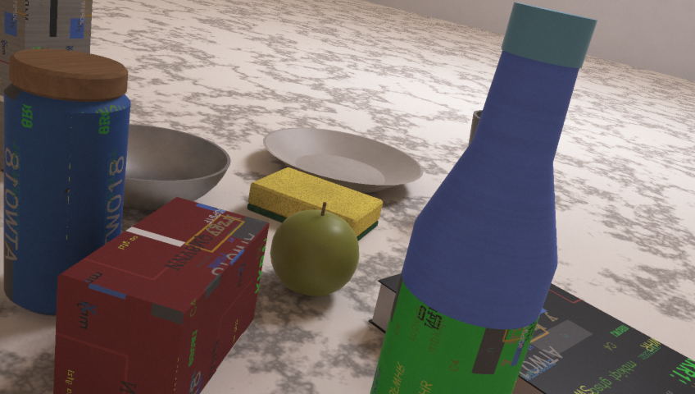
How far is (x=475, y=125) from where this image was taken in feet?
2.07

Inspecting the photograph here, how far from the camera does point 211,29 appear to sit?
61.36 inches

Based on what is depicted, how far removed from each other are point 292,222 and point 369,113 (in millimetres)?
625

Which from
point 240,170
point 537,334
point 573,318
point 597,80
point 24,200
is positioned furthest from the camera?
point 597,80

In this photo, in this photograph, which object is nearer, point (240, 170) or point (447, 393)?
point (447, 393)

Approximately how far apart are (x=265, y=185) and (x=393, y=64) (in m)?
1.11

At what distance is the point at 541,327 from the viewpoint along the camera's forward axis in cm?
41.5

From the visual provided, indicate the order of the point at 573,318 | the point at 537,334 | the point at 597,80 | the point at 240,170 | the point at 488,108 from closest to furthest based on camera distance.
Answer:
1. the point at 488,108
2. the point at 537,334
3. the point at 573,318
4. the point at 240,170
5. the point at 597,80

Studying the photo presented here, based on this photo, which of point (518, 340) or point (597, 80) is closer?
point (518, 340)

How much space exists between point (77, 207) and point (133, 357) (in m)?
0.10

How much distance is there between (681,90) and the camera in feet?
8.23

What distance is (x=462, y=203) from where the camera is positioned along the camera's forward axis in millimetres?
237

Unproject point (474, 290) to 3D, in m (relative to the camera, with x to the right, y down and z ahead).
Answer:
(0.047, 0.035, 0.234)

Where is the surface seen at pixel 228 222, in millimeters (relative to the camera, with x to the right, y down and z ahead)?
(-72, 15, 380)

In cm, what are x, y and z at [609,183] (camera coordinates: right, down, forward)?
(39.1, -2.0, 93.3)

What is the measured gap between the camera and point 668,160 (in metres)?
1.18

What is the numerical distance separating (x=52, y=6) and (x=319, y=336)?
34.6 centimetres

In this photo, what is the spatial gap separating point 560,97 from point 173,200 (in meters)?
0.25

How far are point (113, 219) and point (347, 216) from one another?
8.60 inches

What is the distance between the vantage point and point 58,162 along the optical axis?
13.31 inches

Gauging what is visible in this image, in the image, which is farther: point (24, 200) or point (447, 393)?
point (24, 200)

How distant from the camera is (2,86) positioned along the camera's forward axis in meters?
0.52

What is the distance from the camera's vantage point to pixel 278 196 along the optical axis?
1.848 ft
